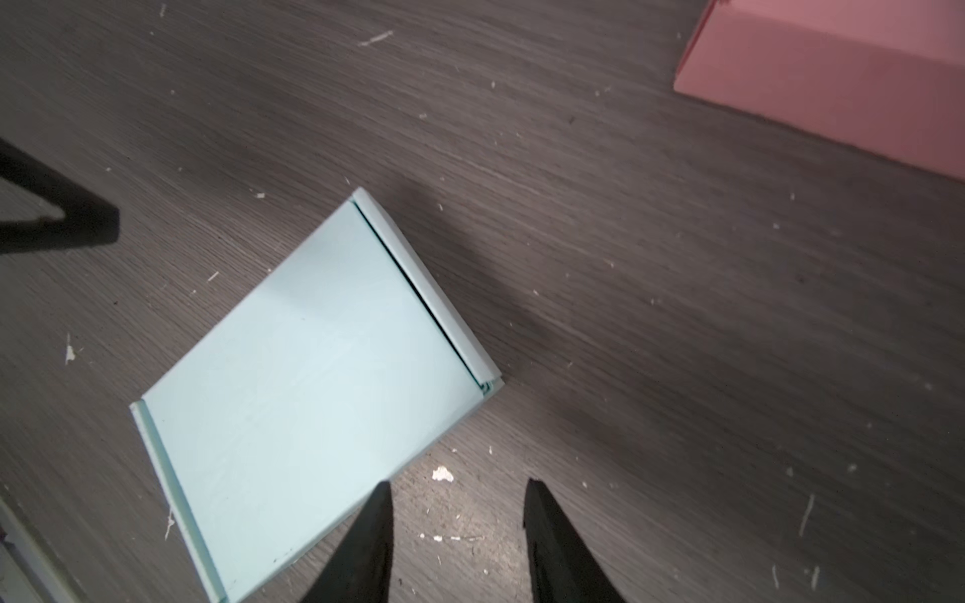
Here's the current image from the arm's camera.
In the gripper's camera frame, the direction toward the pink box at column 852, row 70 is up.
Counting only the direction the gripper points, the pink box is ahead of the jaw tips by 8.3 centimeters.
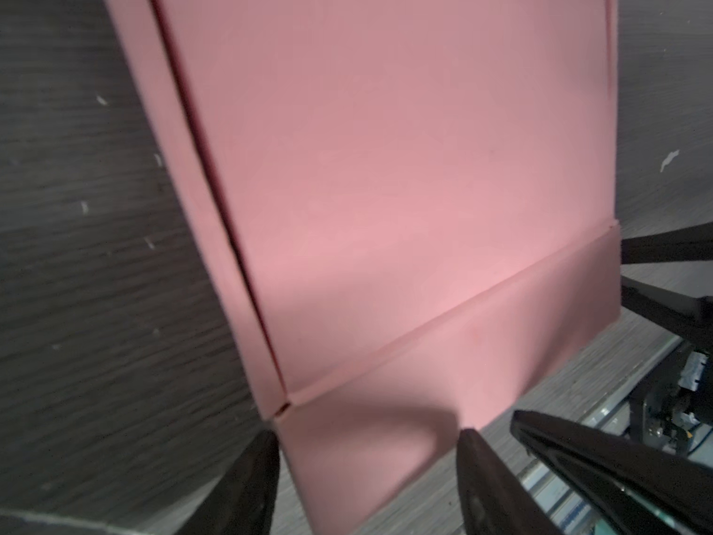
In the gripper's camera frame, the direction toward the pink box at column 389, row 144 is up.
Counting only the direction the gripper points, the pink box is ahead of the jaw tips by 1.6 centimeters.
